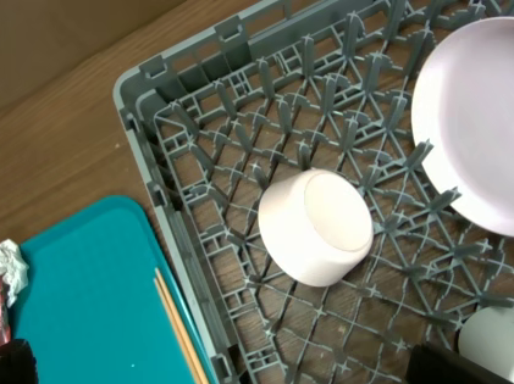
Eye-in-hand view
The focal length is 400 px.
Depth reading at the pale plate seen at 513,122? A rough figure will do. Answer in a sentence. Its depth is about 328 mm.
Which way must you shift to be aligned with the pale plate seen at 513,122: left or right? Tell me briefly. Should be right.
